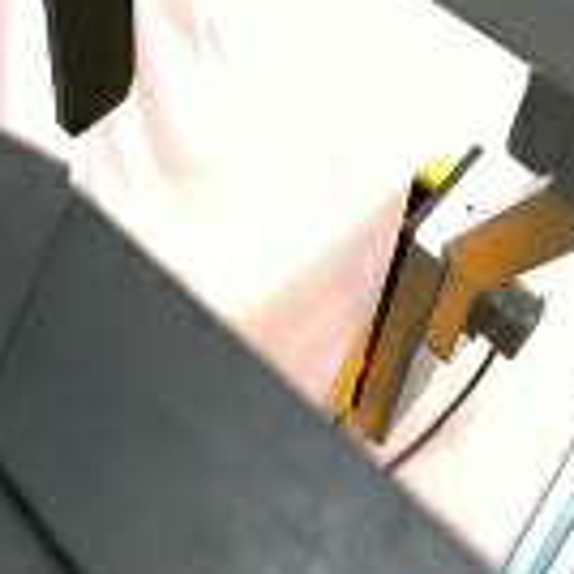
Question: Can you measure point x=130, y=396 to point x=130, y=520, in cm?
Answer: 8.6 centimetres.

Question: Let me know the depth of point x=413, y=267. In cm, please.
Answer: 11.2 centimetres.

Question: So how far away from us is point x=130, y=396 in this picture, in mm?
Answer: 527 millimetres.

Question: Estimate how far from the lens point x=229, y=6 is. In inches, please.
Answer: 26.8 inches.

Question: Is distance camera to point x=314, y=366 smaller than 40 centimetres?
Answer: No.

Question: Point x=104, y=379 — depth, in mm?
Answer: 532 millimetres.

